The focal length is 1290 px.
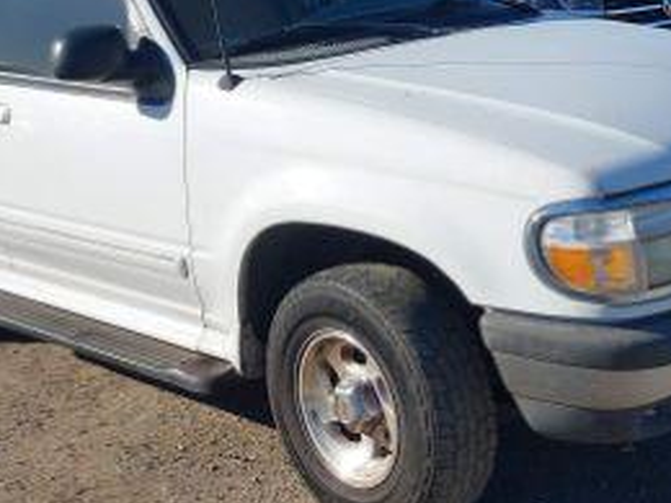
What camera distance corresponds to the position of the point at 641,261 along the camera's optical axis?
331cm

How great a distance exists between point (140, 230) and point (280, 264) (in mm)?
554

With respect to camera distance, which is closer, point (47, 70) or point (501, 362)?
point (501, 362)

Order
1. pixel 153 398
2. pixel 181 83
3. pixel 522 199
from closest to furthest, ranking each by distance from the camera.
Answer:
pixel 522 199 < pixel 181 83 < pixel 153 398

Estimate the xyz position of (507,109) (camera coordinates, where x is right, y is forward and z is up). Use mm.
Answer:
(477, 3612, 397)

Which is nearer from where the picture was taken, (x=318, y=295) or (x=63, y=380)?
(x=318, y=295)

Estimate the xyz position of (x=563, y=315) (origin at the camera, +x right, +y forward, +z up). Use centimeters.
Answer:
(58, 332, -16)

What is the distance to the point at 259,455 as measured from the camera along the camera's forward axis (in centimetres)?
456

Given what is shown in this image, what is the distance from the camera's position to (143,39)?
4.17 meters

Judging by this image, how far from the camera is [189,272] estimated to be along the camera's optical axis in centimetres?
420

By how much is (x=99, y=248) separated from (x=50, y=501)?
0.88m

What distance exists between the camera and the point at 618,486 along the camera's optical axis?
419cm

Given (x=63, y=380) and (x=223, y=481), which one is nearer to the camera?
(x=223, y=481)

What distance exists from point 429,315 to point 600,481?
1068 mm

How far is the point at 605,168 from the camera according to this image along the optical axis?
330cm

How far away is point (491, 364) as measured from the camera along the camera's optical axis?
3.68 m

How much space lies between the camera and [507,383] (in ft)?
11.3

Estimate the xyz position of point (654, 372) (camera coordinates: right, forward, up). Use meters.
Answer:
(0.80, 3.30, -0.31)

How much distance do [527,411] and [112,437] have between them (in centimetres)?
191

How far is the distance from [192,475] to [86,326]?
2.25 feet

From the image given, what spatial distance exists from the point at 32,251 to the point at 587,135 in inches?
90.9

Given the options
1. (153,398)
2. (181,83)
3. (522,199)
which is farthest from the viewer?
(153,398)

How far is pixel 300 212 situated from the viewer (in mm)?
3747
